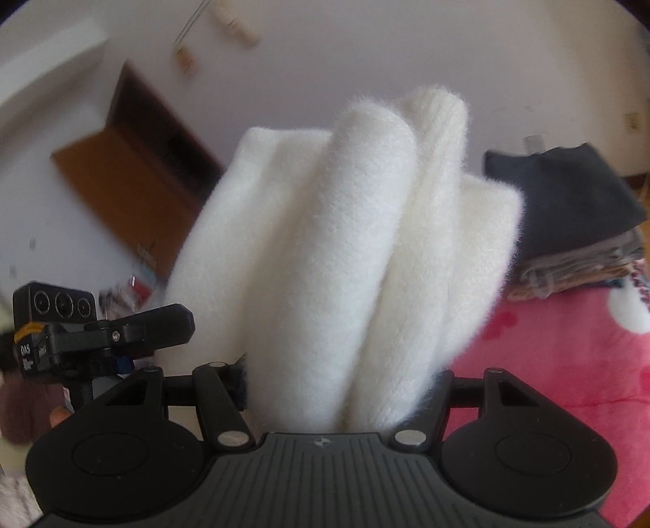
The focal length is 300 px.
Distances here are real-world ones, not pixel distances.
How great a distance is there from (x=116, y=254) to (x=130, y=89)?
125.3 cm

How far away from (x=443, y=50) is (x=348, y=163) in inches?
47.44

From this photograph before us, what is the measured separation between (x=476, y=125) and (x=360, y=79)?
1.710 feet

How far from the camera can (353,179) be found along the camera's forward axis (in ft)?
0.261

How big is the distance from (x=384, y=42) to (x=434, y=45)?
7.92 inches

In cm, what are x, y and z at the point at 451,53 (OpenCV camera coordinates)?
(48.3, -84.8, 82.2)

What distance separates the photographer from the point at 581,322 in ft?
1.170

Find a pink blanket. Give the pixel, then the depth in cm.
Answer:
(569, 353), 34.4 cm

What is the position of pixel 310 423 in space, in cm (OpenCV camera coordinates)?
(-0.3, 4.0, 7.9)

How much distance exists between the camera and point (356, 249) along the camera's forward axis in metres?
0.078

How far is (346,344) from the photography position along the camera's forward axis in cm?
7.8

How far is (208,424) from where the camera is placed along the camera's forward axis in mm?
62

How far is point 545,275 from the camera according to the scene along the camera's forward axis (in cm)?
33.7

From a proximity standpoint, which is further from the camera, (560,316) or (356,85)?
(356,85)

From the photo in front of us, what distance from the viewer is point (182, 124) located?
164.7 cm

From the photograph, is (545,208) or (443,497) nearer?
(443,497)

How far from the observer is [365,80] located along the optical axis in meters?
1.068
